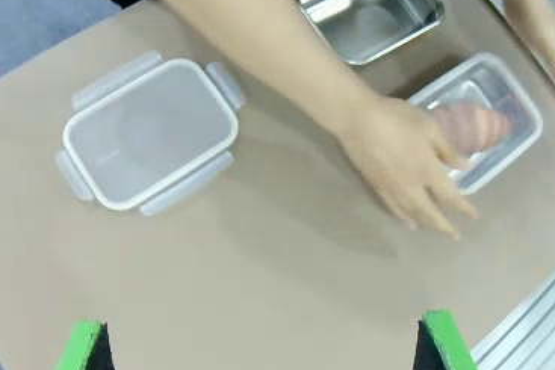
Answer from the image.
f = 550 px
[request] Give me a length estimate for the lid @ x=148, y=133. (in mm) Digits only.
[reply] 188
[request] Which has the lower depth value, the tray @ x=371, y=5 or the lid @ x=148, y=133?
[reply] lid
